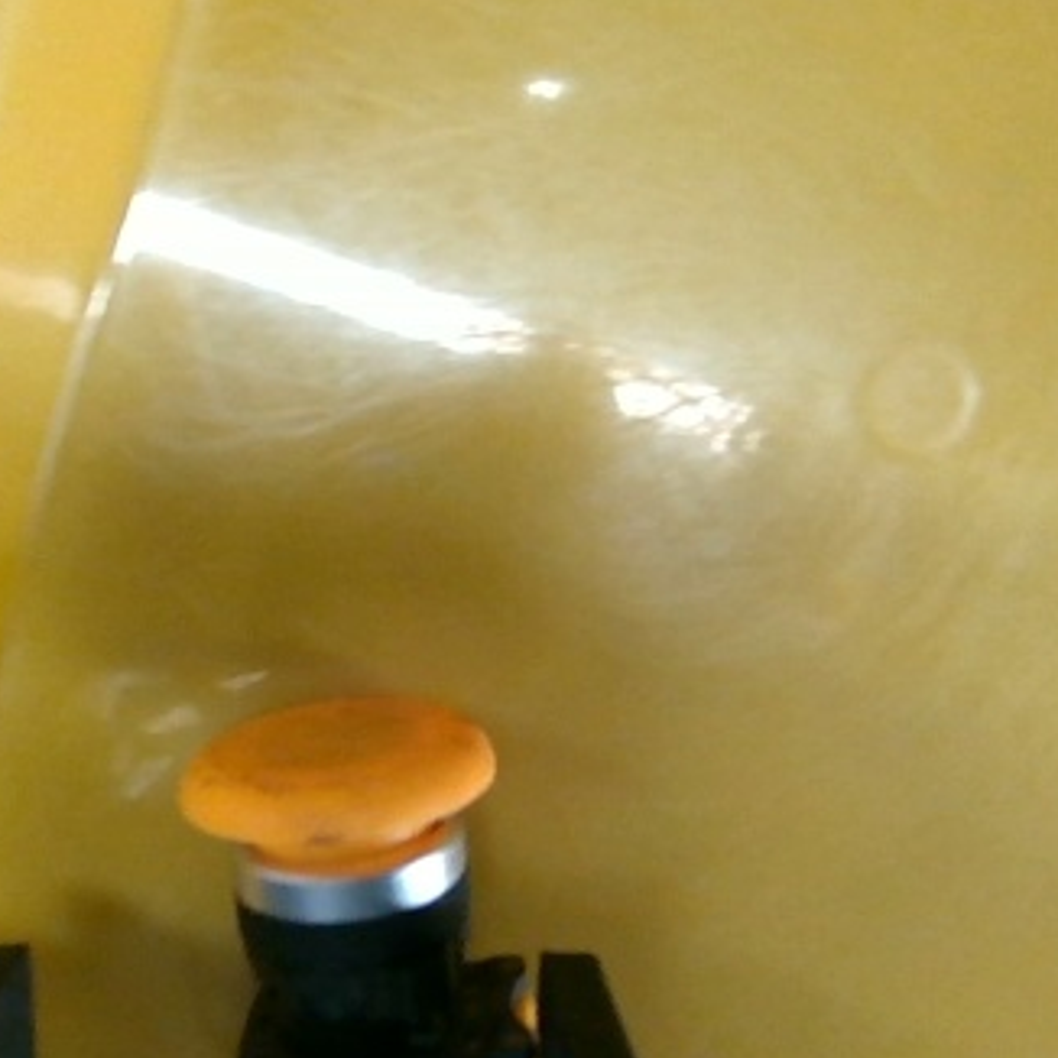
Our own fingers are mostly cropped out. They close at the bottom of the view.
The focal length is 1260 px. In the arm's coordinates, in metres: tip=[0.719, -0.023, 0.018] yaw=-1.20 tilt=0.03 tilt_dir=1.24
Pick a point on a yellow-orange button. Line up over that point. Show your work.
Yellow-orange button: at (342, 894)
Going straight down, the gripper lands at: (291, 1013)
Error right in the picture: about 0.007 m
Error up in the picture: about 0.021 m
Picture right, in the arm's axes = (cos(yaw), sin(yaw)) = (cos(-1.20), sin(-1.20)) = (0.362, -0.932)
Picture up, in the arm's axes = (-sin(yaw), cos(yaw)) = (0.932, 0.362)
Move = error right * picture right + error up * picture up = 0.007 * (0.362, -0.932) + 0.021 * (0.932, 0.362) = (0.022, 0.001) m
Target = tip + move = (0.719, -0.023) + (0.022, 0.001) = (0.741, -0.022) m
Distance to move = sqrt(0.022^2 + 0.001^2) = 0.022 m
Lined up already (within 0.02 m)? 0.022 >= 0.02, so no
